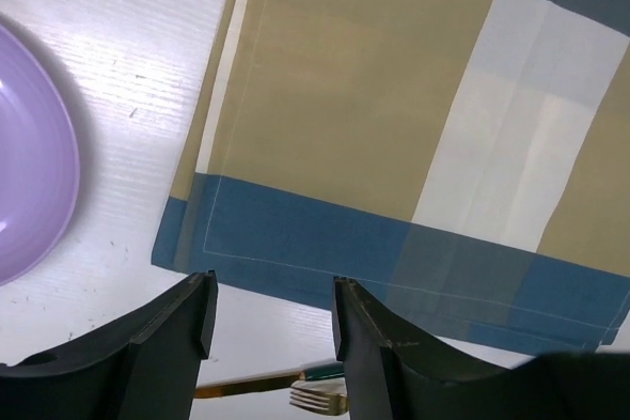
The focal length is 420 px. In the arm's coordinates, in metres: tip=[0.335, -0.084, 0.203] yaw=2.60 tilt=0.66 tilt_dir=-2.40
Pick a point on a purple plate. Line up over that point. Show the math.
Purple plate: at (0, 170)
Going straight down, the gripper lands at: (230, 199)
Error right in the picture ≈ -0.161 m
Error up in the picture ≈ 0.025 m
Picture right, in the arm's axes = (cos(yaw), sin(yaw)) = (cos(2.60), sin(2.60)) = (-0.857, 0.516)
Picture up, in the arm's axes = (-sin(yaw), cos(yaw)) = (-0.516, -0.857)
Move = error right × picture right + error up × picture up = -0.161 × (-0.857, 0.516) + 0.025 × (-0.516, -0.857) = (0.125, -0.105) m
Goal = tip + move = (0.335, -0.084) + (0.125, -0.105) = (0.460, -0.189) m
Length of the move = √(0.125² + (-0.105)²) = 0.163 m
Lined up before the move (within 0.02 m)? 0.163 ≥ 0.02, so no
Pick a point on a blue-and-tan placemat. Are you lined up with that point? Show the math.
Blue-and-tan placemat: at (396, 138)
Going straight down, the gripper lands at: (230, 199)
Error right in the picture ≈ 0.135 m
Error up in the picture ≈ 0.046 m
Picture right, in the arm's axes = (cos(yaw), sin(yaw)) = (cos(2.60), sin(2.60)) = (-0.857, 0.516)
Picture up, in the arm's axes = (-sin(yaw), cos(yaw)) = (-0.516, -0.857)
Move = error right × picture right + error up × picture up = 0.135 × (-0.857, 0.516) + 0.046 × (-0.516, -0.857) = (-0.139, 0.030) m
Goal = tip + move = (0.335, -0.084) + (-0.139, 0.030) = (0.196, -0.054) m
Length of the move = √((-0.139)² + 0.030²) = 0.142 m
Lined up (within 0.02 m)? 0.142 ≥ 0.02, so no
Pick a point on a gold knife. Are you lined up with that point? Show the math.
Gold knife: at (256, 380)
Going straight down, the gripper lands at: (230, 199)
Error right in the picture ≈ 0.019 m
Error up in the picture ≈ -0.169 m
Picture right, in the arm's axes = (cos(yaw), sin(yaw)) = (cos(2.60), sin(2.60)) = (-0.857, 0.516)
Picture up, in the arm's axes = (-sin(yaw), cos(yaw)) = (-0.516, -0.857)
Move = error right × picture right + error up × picture up = 0.019 × (-0.857, 0.516) + (-0.169) × (-0.516, -0.857) = (0.071, 0.155) m
Goal = tip + move = (0.335, -0.084) + (0.071, 0.155) = (0.406, 0.071) m
Length of the move = √(0.071² + 0.155²) = 0.170 m
Lined up (within 0.02 m)? 0.170 ≥ 0.02, so no
